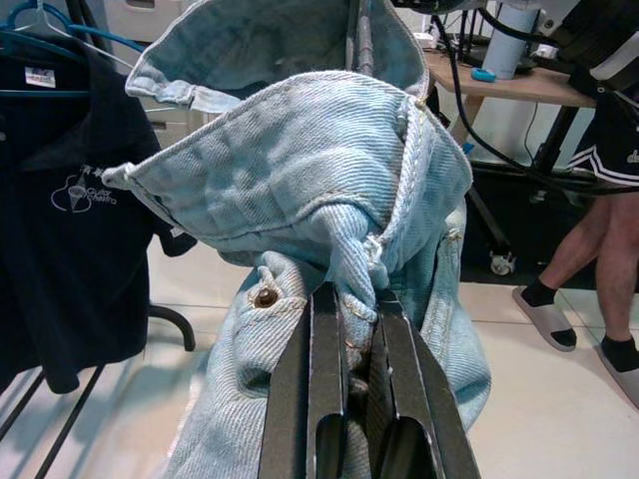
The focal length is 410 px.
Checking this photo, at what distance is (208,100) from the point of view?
20.7 cm

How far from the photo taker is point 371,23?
0.647 ft

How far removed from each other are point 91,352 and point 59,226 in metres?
0.269

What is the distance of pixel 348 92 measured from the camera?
102 millimetres

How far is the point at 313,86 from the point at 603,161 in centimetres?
117.4

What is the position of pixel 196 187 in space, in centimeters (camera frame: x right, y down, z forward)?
(-4.4, -1.8, 14.0)

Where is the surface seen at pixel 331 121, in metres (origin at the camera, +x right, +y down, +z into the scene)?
(0.002, -0.030, 0.102)

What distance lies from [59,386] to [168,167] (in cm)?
75.9

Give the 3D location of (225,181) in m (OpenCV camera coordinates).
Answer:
(-0.031, -0.018, 0.130)

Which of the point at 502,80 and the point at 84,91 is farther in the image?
the point at 502,80

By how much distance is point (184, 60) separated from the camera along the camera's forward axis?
20.8cm

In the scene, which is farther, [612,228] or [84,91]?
[612,228]

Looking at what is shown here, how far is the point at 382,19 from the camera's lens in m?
0.191

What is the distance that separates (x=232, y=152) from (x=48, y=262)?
636 millimetres

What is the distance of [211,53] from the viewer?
0.208m

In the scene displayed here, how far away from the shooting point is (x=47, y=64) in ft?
1.804

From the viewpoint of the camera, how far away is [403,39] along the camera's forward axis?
187 mm

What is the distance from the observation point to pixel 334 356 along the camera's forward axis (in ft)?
0.247

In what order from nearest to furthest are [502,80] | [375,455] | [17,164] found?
1. [375,455]
2. [17,164]
3. [502,80]

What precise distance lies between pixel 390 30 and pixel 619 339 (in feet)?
4.460

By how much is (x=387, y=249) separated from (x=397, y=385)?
0.032m

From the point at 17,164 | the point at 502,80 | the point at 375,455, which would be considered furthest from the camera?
the point at 502,80

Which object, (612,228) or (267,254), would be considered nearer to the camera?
(267,254)
